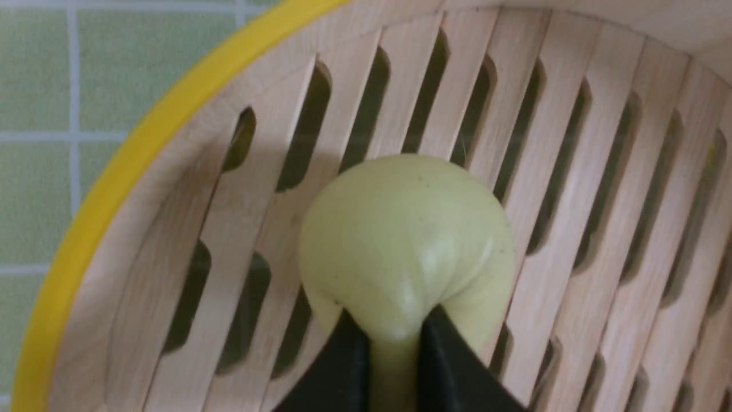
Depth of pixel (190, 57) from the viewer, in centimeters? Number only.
16.4

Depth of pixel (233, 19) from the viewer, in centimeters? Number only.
16.5

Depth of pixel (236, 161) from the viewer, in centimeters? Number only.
13.5

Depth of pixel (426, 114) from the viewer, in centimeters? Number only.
14.8

